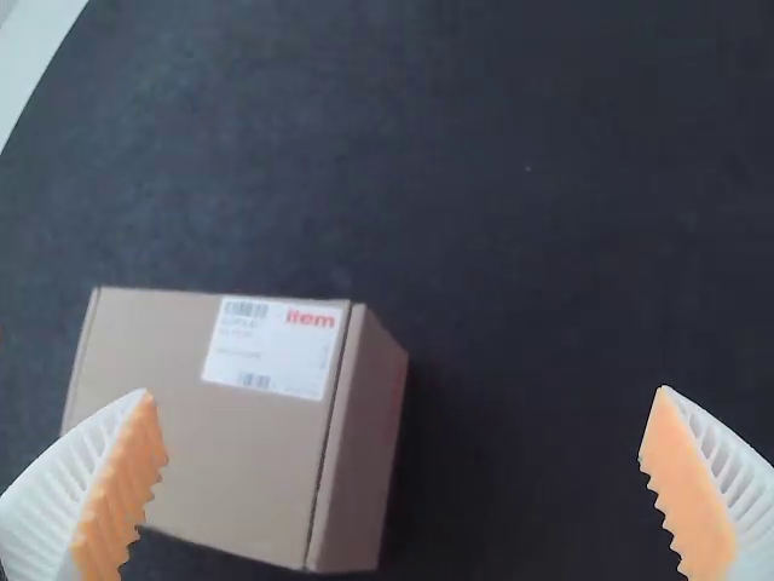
I'm curious how wide the white label near (270,345) is. Report lengths in millimeters. 45 mm
